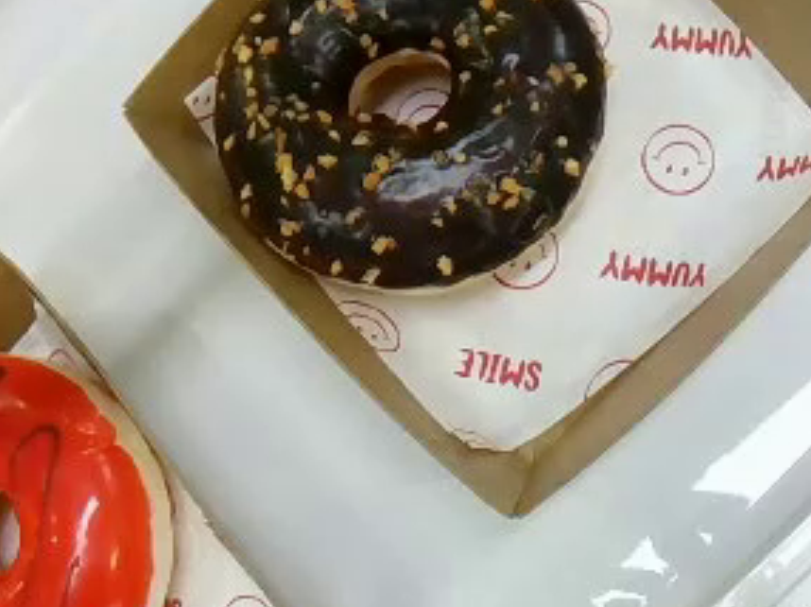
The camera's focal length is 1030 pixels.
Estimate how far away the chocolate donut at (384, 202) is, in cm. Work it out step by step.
Real span ≈ 8.8 cm
Opposite edges: (216, 106), (602, 106)
Apparent span = 602 - 216 = 386 px
Depth = focal length * real span / apparent span = 1030 * 8.8 / 386 = 23.5 cm
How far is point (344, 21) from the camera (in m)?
0.230
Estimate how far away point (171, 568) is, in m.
0.241
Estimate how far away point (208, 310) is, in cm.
26.4
